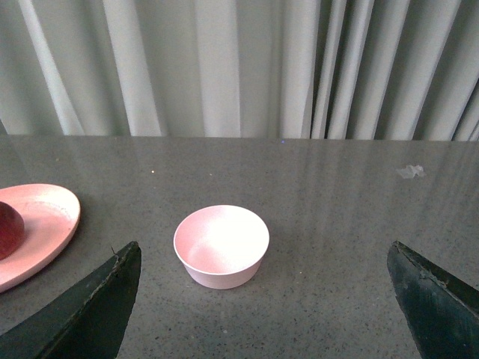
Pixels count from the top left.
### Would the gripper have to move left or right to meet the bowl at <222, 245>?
left

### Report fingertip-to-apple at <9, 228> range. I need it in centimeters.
43.7 centimeters

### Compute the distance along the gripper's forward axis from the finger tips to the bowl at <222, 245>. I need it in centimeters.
24.7 centimeters

